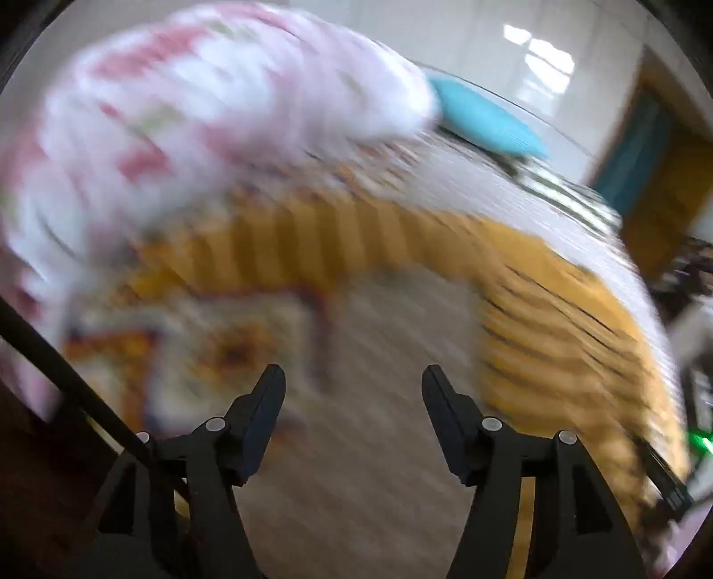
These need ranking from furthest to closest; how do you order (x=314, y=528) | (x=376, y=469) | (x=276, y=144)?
(x=276, y=144)
(x=376, y=469)
(x=314, y=528)

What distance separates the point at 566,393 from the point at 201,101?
1.573ft

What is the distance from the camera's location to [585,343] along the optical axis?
267mm

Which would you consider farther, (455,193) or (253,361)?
(455,193)

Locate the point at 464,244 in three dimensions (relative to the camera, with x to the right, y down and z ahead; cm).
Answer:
(12.8, -6.2, 29.7)

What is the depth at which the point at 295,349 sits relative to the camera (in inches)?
7.91

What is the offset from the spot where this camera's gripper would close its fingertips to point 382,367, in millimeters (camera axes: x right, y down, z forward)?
(21, 19, 76)

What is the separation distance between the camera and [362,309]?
238 mm

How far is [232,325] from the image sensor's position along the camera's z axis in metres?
0.199

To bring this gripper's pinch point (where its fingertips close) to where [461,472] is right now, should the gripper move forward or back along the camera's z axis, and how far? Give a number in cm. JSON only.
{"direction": "back", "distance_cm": 6.8}

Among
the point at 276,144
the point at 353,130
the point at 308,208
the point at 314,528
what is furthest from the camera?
the point at 353,130

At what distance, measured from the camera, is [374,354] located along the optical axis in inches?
8.34

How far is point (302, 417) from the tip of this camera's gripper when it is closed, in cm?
6.5

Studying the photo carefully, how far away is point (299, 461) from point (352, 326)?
0.381 feet

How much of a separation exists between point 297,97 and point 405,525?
43.7cm

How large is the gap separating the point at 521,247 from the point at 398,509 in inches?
15.32

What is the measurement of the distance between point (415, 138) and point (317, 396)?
726mm

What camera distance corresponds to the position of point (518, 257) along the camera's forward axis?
1.114 feet

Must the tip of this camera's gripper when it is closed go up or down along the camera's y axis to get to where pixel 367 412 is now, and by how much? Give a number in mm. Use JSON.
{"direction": "down", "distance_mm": 44}

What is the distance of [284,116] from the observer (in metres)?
0.283

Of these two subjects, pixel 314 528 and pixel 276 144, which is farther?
pixel 276 144

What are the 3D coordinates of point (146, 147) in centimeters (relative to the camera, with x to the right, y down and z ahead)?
(-18.4, -13.3, 16.1)

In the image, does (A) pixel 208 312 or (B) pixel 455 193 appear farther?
(B) pixel 455 193

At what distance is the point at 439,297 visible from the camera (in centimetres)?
27.0

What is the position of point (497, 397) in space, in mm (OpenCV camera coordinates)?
(124, 87, 205)

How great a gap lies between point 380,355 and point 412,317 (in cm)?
5.4

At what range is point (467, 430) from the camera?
0.230 feet
